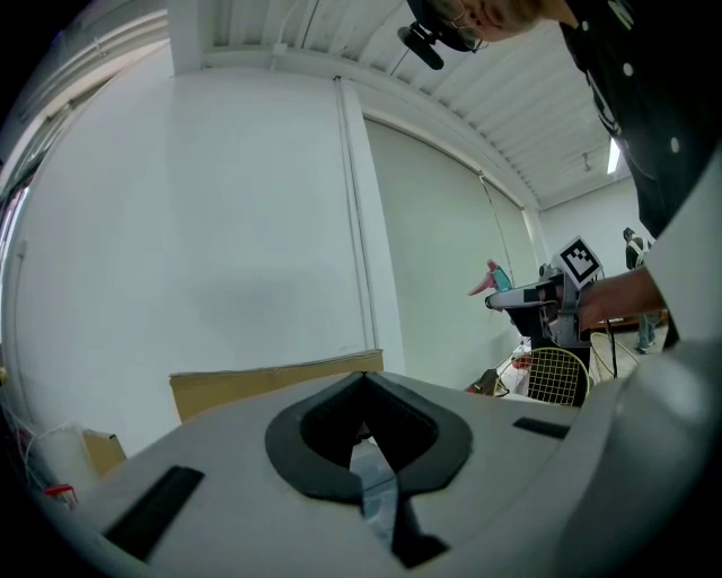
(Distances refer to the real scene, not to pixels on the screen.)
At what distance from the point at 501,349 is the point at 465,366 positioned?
0.624m

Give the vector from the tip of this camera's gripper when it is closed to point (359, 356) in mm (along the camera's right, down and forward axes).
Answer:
(-15, 151, 370)

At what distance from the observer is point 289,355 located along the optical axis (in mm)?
426

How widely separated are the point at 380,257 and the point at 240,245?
43.8 centimetres

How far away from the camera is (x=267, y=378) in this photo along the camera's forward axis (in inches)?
14.85

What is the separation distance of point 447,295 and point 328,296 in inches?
30.27

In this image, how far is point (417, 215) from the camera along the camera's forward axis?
977 millimetres

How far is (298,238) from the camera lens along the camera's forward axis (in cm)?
49.6

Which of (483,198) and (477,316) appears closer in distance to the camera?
(477,316)

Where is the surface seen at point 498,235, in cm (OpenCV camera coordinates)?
(147.8, -55.8, 151.8)

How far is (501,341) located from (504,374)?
0.289m

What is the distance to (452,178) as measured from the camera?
1312 millimetres

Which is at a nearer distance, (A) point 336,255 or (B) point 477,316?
(A) point 336,255

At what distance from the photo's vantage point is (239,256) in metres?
0.415

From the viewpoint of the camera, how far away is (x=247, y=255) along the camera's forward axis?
1.394 feet

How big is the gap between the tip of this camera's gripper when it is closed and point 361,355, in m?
0.402

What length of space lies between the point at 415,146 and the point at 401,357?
5.276 feet

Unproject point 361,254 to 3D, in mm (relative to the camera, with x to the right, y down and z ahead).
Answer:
(-1, -109, 568)

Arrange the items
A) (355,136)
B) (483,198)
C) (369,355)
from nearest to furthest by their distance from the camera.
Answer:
(369,355) < (355,136) < (483,198)

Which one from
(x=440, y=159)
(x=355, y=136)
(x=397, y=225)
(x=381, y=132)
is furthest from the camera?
(x=440, y=159)

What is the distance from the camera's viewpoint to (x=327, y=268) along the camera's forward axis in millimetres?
520

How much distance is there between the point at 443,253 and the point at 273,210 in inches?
38.16

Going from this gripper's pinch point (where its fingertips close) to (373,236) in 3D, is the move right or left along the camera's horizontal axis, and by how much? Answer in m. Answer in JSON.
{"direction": "right", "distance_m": 0.034}

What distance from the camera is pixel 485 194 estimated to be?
1.608m

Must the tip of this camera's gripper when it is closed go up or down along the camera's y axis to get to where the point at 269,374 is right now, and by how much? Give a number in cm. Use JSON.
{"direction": "down", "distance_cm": 17.4}

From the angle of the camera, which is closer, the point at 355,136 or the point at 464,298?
the point at 355,136

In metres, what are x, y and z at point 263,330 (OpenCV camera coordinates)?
(-0.263, 0.117, 0.412)
